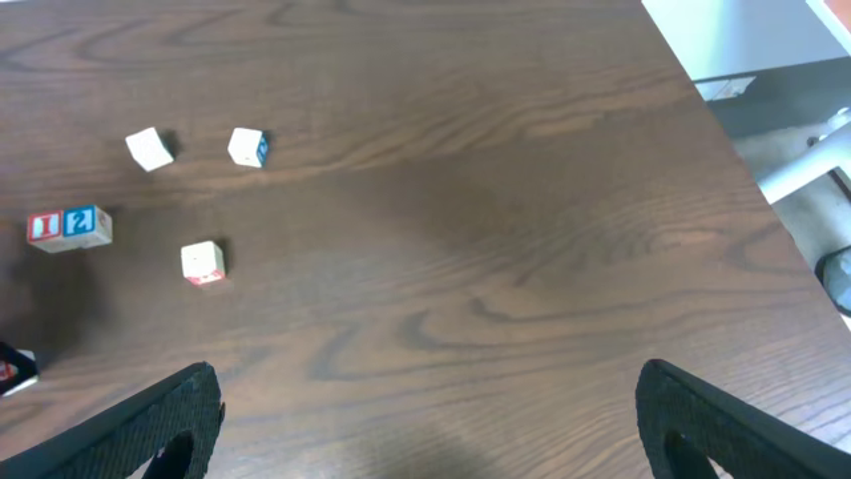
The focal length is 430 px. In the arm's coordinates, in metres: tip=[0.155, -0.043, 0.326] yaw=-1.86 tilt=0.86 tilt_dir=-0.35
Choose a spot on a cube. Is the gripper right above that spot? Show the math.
Cube: pixel (202, 258)
Where the gripper would land: (397, 424)
Offset right in the picture ≈ -0.195 m
Offset up in the picture ≈ 0.144 m
Picture right, in the arm's axes = (cos(yaw), sin(yaw)) = (cos(-1.86), sin(-1.86)) = (-0.285, -0.958)
Picture up, in the arm's axes = (-sin(yaw), cos(yaw)) = (0.958, -0.285)
Move = offset right × picture right + offset up × picture up = -0.195 × (-0.285, -0.958) + 0.144 × (0.958, -0.285) = (0.194, 0.146) m
Target = tip + move = (0.155, -0.043) + (0.194, 0.146) = (0.349, 0.103) m
Length of the move = √(0.194² + 0.146²) = 0.243 m
Lined up (within 0.02 m)? 0.243 ≥ 0.02, so no
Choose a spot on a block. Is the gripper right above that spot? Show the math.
Block: pixel (249, 145)
Where the gripper would land: (397, 424)
Offset right in the picture ≈ -0.172 m
Offset up in the picture ≈ 0.277 m
Picture right, in the arm's axes = (cos(yaw), sin(yaw)) = (cos(-1.86), sin(-1.86)) = (-0.285, -0.958)
Picture up, in the arm's axes = (-sin(yaw), cos(yaw)) = (0.958, -0.285)
Move = offset right × picture right + offset up × picture up = -0.172 × (-0.285, -0.958) + 0.277 × (0.958, -0.285) = (0.314, 0.086) m
Target = tip + move = (0.155, -0.043) + (0.314, 0.086) = (0.469, 0.043) m
Length of the move = √(0.314² + 0.086²) = 0.326 m
Lined up (within 0.02 m)? 0.326 ≥ 0.02, so no
